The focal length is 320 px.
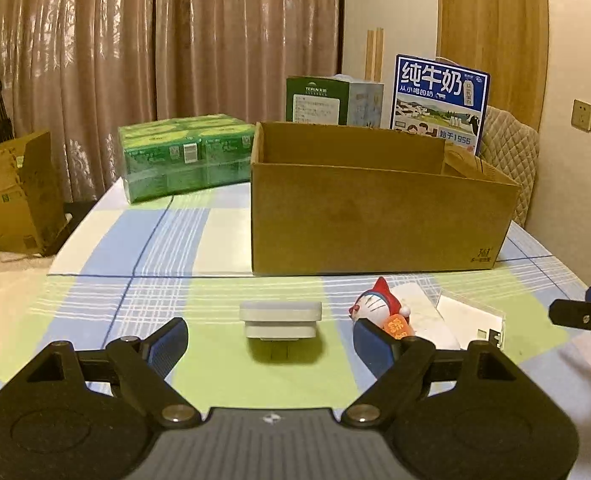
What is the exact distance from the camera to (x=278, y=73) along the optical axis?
4.352 ft

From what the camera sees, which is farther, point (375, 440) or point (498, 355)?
point (498, 355)

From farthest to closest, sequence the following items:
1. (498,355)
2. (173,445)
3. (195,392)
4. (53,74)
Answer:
(53,74) > (195,392) > (498,355) > (173,445)

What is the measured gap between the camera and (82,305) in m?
0.273

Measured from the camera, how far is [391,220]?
326 mm

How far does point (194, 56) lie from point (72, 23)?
689mm

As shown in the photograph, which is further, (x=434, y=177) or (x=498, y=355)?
(x=434, y=177)

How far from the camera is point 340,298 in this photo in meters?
0.326

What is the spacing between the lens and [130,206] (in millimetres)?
471

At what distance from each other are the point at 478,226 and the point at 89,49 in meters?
1.681

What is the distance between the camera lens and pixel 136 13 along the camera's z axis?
1052mm

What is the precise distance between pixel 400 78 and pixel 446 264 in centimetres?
49.0

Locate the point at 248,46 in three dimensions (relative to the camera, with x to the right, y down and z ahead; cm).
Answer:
(-20.2, -89.7, 125.0)

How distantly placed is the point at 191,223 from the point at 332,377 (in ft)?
0.992

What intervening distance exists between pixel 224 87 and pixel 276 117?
29.0cm

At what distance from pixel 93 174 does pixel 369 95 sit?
147.6 centimetres

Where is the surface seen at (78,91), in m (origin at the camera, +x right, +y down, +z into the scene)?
(-1.050, -0.746, 1.159)

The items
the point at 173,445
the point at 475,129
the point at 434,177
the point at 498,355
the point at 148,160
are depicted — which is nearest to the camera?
the point at 173,445

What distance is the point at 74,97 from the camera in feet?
3.810

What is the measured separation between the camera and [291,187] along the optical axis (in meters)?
0.299

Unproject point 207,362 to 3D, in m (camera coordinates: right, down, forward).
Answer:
(-0.072, 0.101, 0.240)

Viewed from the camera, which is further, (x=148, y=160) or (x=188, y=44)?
(x=188, y=44)

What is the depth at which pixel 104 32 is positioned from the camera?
105.0 cm
